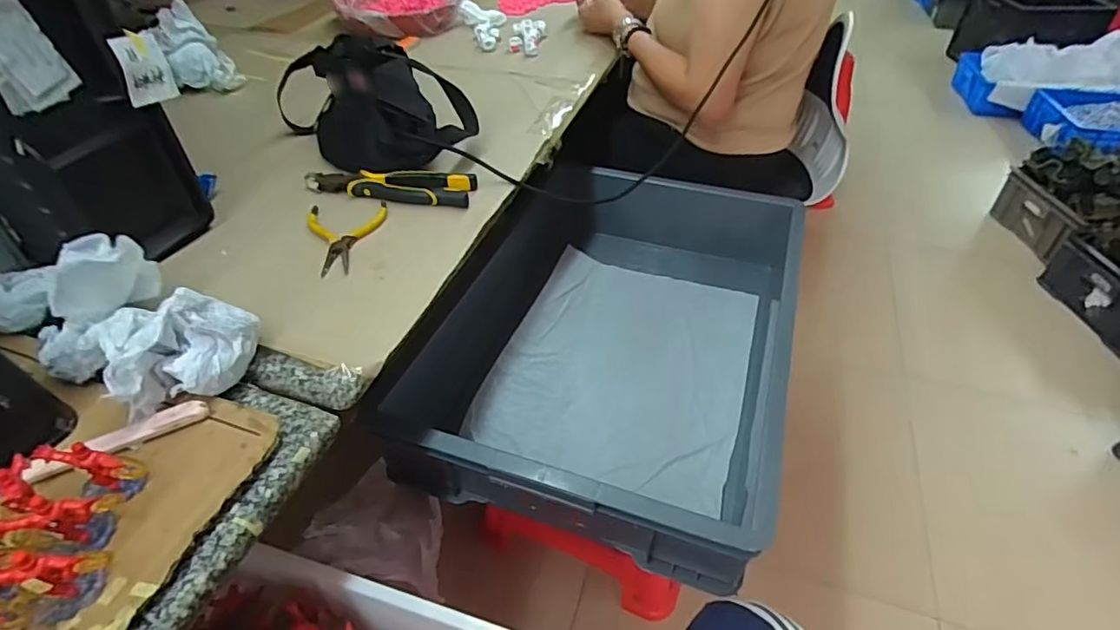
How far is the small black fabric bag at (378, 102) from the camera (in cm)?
73.2
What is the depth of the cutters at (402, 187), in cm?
67.1
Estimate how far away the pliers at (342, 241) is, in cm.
59.9
